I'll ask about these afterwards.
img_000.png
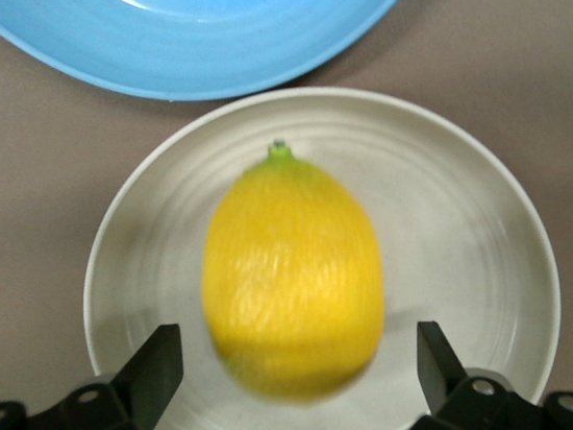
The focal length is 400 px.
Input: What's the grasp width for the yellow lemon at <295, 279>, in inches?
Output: About 2.8 in.
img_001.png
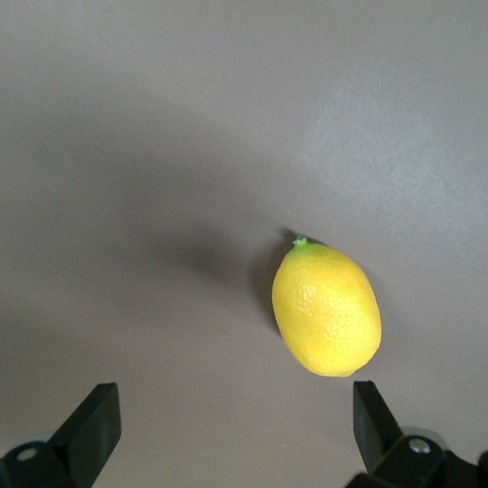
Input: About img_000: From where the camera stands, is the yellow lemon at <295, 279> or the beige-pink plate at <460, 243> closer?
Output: The yellow lemon is closest.
